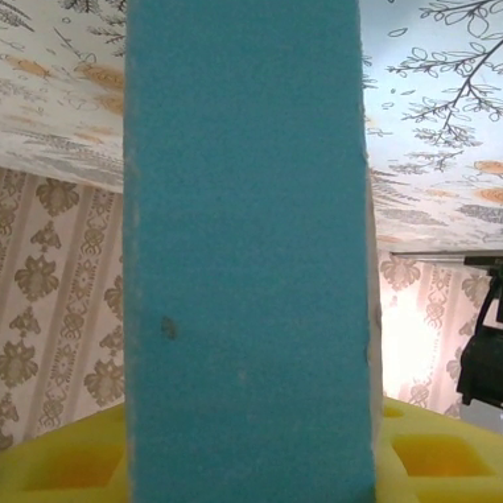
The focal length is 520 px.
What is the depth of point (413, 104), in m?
0.166
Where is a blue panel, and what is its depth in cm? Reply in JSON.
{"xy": [243, 200], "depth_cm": 5.4}
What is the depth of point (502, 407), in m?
0.487
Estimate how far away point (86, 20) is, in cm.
15.3
